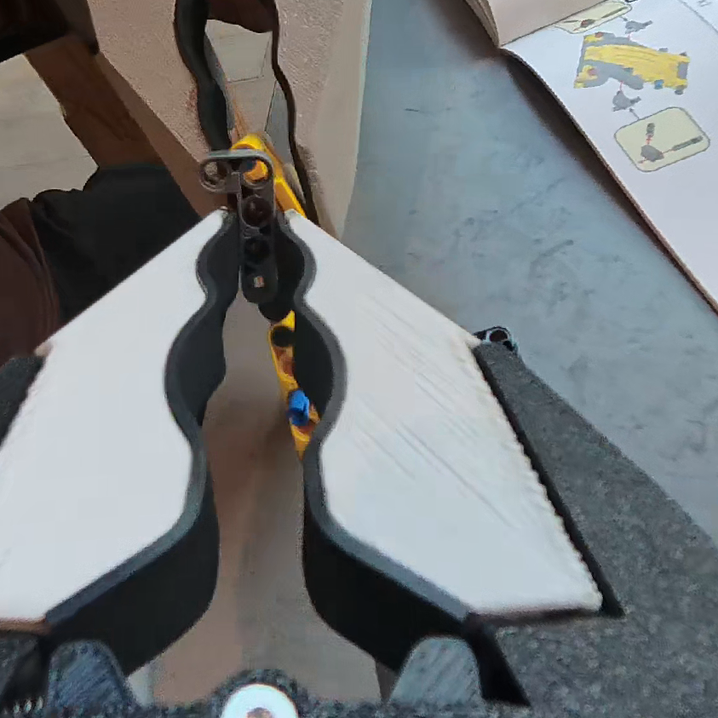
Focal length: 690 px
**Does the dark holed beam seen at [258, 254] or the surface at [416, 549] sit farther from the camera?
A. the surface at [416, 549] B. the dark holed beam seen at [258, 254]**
B

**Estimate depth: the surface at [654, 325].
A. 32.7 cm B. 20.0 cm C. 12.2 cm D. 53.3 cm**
B

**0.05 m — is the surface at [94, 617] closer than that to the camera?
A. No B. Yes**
A

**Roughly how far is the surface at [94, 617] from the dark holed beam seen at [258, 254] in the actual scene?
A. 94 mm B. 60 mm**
A

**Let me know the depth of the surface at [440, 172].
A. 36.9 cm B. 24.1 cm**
B

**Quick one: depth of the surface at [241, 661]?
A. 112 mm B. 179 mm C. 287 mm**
B

